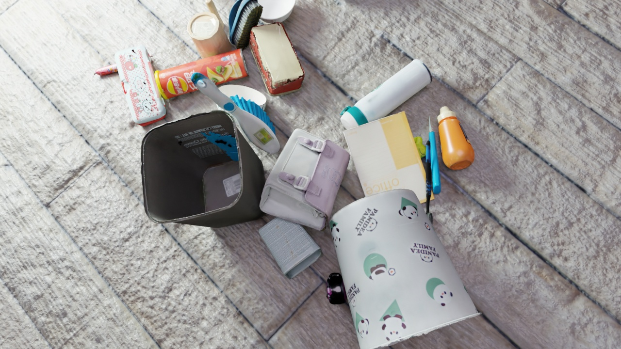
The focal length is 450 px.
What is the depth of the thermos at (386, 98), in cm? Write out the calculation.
Opposite edges: (344, 127), (428, 68)
Actual span across the view ≈ 23.6 cm
Apparent span = √((428 - 344)² + (127 - 68)²) = 103 px
Distance = focal length × actual span / apparent span = 450 × 23.6 / 103 = 103.1 cm
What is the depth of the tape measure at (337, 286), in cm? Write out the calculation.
Opposite edges: (333, 272), (337, 304)
Actual span across the view ≈ 6.6 cm
Apparent span = √((337 - 333)² + (304 - 272)²) = 32 px
Distance = focal length × actual span / apparent span = 450 × 6.6 / 32 = 92.8 cm
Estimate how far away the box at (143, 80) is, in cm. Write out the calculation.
Opposite edges: (127, 48), (152, 122)
Actual span across the view ≈ 19.2 cm
Apparent span = √((152 - 127)² + (122 - 48)²) = 78 px
Distance = focal length × actual span / apparent span = 450 × 19.2 / 78 = 110.8 cm
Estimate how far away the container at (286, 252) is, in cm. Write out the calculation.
Opposite edges: (271, 219), (306, 268)
Actual span across the view ≈ 12.5 cm
Apparent span = √((306 - 271)² + (268 - 219)²) = 60 px
Distance = focal length × actual span / apparent span = 450 × 12.5 / 60 = 93.8 cm
